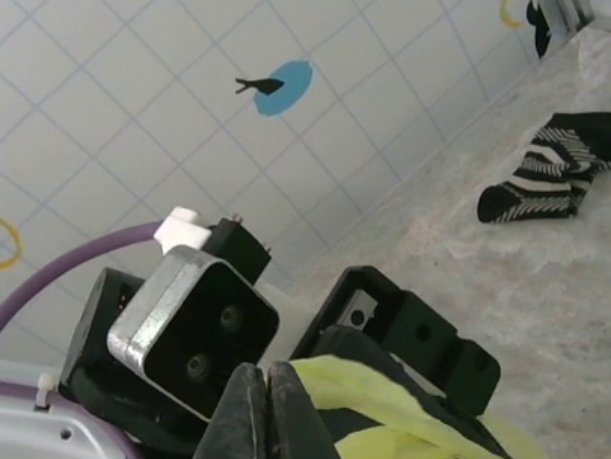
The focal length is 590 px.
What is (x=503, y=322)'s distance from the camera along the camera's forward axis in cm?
58.6

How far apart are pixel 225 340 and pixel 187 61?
52.5cm

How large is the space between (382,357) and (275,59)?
557 mm

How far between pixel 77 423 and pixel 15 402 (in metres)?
0.038

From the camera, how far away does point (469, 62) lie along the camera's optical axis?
2.645 feet

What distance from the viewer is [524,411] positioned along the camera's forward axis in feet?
1.723

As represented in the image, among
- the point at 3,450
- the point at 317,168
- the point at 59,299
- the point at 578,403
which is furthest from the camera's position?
the point at 317,168

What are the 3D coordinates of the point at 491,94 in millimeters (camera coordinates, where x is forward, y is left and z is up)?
(846, -261, 192)

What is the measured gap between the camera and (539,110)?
0.729 metres

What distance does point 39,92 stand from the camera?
601 mm

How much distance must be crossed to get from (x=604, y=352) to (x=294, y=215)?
407 millimetres

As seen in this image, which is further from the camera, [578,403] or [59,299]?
[59,299]

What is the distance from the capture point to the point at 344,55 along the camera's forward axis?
0.725 m

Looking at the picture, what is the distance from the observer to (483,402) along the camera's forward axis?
0.233 meters

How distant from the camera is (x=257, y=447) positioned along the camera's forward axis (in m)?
0.069

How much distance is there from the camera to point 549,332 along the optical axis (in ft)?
1.821

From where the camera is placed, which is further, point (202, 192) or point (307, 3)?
point (202, 192)

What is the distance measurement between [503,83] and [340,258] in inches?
13.74

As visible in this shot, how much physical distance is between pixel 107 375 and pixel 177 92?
18.72 inches

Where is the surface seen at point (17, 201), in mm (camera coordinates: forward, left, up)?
(645, 328, 31)

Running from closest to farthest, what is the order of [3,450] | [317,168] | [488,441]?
[488,441]
[3,450]
[317,168]

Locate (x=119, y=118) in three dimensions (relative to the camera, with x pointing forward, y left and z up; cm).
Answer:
(64.9, 21.1, 12.6)

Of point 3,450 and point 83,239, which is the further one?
point 83,239
